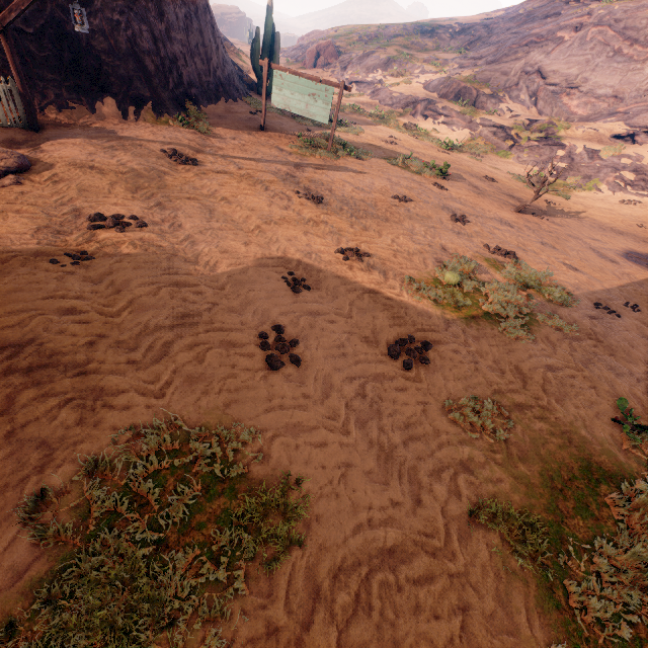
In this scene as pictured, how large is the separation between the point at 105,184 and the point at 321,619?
7.68m

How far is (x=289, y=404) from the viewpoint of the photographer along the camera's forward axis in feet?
11.8

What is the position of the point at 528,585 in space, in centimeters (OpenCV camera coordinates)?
(176, 226, 280)

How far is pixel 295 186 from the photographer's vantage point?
8906 mm

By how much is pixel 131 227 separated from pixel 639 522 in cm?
796

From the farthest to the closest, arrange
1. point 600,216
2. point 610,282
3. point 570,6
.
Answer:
1. point 570,6
2. point 600,216
3. point 610,282

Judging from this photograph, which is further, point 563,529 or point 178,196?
point 178,196

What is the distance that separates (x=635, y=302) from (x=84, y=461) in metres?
11.1

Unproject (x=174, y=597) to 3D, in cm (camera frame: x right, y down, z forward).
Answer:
(-102, 188, 222)

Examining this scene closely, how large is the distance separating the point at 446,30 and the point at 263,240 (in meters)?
49.4

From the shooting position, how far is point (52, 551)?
2.28m

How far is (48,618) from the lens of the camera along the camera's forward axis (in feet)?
6.51

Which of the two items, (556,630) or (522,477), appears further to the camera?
(522,477)

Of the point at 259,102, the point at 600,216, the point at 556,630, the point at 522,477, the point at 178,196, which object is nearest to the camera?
the point at 556,630

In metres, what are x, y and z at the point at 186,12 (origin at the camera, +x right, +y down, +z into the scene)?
(-5.58, -12.66, 13.18)

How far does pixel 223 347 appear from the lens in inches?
159

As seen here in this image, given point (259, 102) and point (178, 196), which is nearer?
point (178, 196)

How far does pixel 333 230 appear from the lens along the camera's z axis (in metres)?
7.25

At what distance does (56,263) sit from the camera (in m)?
4.51

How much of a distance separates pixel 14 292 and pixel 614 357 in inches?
368

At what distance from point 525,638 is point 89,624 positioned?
10.2 ft

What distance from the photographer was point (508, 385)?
185 inches

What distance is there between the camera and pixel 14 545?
2268 millimetres
